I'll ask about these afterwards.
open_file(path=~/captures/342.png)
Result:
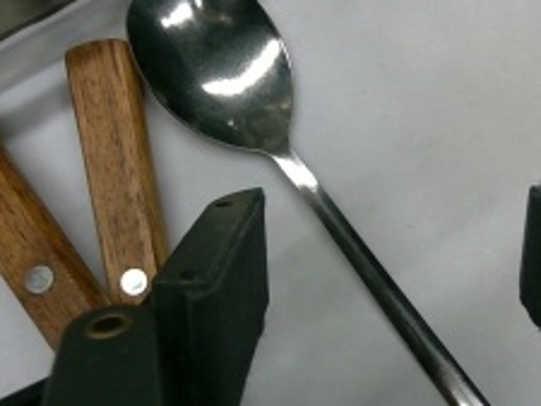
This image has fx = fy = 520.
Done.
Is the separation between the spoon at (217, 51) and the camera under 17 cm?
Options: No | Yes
Yes
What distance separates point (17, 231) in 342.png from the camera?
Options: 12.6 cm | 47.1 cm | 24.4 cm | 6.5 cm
12.6 cm
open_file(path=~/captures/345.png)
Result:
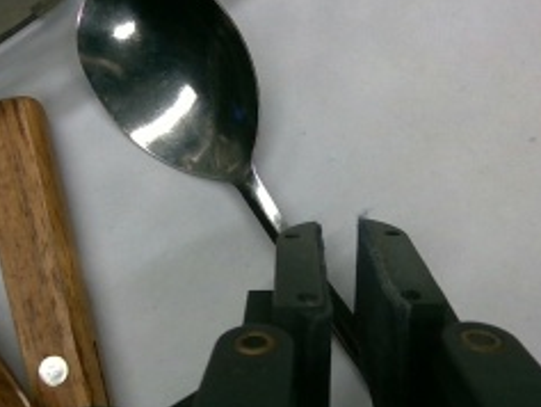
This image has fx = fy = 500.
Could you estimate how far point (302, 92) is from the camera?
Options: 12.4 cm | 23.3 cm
12.4 cm
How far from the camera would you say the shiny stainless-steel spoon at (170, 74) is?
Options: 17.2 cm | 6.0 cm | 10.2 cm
10.2 cm
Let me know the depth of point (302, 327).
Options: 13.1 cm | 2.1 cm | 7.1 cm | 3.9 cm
7.1 cm
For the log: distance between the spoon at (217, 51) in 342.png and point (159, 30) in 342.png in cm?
1.5 cm
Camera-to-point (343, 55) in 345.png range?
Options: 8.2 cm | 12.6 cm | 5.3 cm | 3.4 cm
12.6 cm
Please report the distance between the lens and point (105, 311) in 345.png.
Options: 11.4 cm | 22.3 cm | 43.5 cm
11.4 cm
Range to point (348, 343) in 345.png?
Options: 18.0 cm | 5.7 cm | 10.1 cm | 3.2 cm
10.1 cm
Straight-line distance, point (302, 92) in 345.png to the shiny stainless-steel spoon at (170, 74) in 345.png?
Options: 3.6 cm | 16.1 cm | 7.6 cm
3.6 cm
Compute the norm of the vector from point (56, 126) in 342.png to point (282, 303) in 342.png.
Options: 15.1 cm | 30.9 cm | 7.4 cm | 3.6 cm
7.4 cm
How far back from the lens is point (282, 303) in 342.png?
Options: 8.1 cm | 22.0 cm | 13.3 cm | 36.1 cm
13.3 cm
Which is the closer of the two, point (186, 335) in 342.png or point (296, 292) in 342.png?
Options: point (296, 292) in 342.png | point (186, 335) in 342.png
point (186, 335) in 342.png
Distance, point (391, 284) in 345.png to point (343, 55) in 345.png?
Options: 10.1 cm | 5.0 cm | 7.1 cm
7.1 cm
